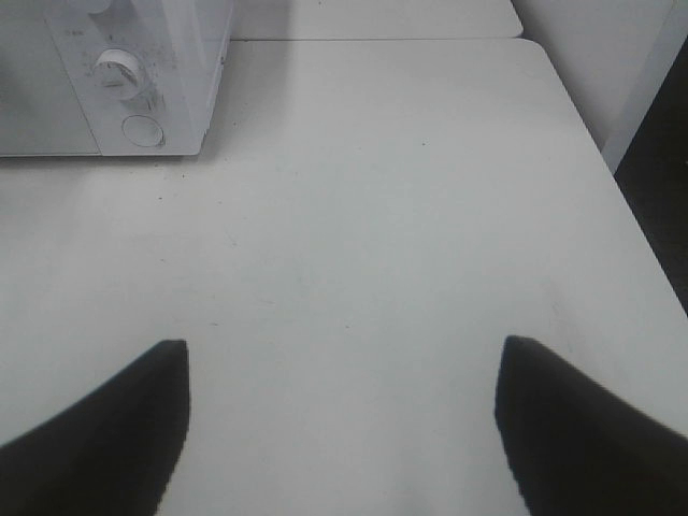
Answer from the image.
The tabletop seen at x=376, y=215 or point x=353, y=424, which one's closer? point x=353, y=424
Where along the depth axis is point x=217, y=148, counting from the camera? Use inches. approx. 21.6 inches
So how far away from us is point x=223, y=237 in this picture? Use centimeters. approx. 46.5 centimeters
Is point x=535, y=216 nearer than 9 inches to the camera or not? no
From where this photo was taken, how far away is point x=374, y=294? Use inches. approx. 16.7 inches
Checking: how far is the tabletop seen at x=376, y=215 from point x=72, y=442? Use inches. approx. 16.3 inches
